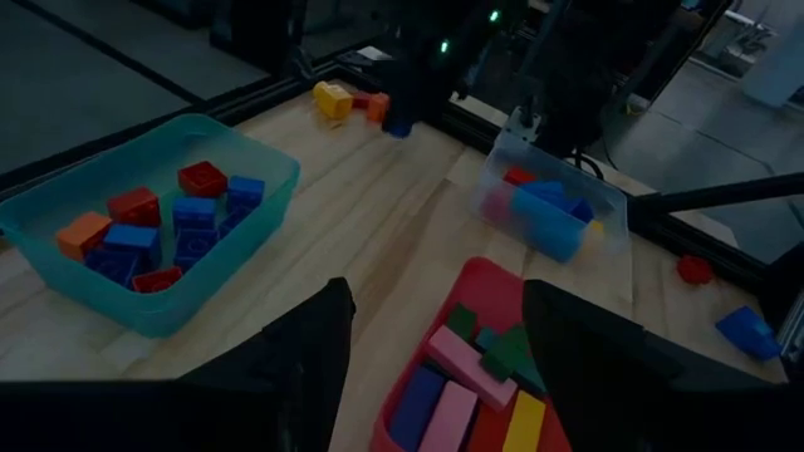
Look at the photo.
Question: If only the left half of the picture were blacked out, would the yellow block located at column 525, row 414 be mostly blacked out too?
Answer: No

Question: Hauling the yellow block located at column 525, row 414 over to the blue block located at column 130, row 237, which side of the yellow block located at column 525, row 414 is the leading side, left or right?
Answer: Left

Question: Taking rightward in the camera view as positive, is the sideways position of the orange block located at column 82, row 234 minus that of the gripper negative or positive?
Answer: Negative

